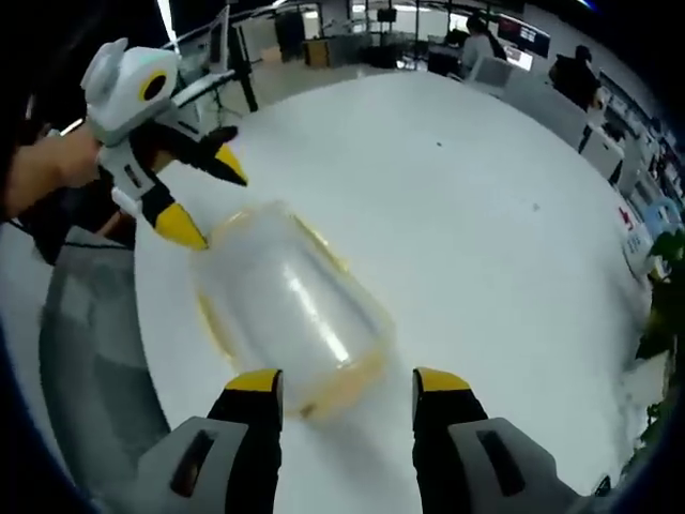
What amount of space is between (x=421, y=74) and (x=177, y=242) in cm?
103.7

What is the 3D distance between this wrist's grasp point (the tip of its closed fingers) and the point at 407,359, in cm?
8.3

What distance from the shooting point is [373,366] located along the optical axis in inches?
7.46

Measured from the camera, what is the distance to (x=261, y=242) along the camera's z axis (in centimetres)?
27.0

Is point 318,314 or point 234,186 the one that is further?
point 234,186

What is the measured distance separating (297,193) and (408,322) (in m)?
0.228

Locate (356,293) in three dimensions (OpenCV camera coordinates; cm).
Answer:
(1.1, 3.1, 22.7)

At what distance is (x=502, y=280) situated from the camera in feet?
0.711

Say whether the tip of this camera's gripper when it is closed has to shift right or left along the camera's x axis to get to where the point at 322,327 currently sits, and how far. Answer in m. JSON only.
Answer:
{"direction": "left", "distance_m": 0.034}

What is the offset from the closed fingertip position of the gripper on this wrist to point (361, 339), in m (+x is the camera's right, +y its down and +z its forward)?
(0.003, 0.017, 0.075)

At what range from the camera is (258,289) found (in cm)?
23.8

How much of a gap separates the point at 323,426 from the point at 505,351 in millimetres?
193

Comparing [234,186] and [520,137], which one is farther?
[520,137]

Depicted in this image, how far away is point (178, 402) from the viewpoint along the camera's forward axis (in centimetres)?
17.3

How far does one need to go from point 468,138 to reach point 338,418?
0.514 m

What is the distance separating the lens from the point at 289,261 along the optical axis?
252 mm

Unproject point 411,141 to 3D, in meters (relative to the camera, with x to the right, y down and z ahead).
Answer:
(0.119, -0.221, 0.360)

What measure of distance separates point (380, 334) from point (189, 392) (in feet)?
0.742

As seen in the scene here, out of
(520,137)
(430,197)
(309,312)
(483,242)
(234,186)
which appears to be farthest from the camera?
(520,137)

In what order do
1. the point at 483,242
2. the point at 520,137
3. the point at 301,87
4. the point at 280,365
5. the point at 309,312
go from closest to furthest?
the point at 280,365 < the point at 309,312 < the point at 483,242 < the point at 520,137 < the point at 301,87

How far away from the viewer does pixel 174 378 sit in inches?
7.40

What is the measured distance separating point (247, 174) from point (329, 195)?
170 millimetres

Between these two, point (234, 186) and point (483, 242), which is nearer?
point (483, 242)

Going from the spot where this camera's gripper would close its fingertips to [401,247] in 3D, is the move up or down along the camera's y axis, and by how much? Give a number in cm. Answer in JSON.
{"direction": "up", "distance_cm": 7.2}

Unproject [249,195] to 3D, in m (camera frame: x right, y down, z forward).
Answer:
(-0.149, -0.105, 0.318)

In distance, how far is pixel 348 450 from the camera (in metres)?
0.151

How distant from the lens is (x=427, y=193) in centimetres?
29.0
